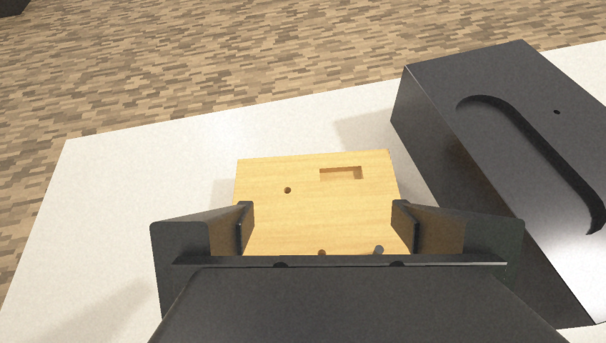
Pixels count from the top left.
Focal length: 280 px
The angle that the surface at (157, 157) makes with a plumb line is 90 deg.
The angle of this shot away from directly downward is 34 deg.
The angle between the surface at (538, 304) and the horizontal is 90 deg.
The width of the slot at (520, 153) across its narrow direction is 4 centimeters.
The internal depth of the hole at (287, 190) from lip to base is 1 centimeter.
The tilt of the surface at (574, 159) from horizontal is 0 deg.
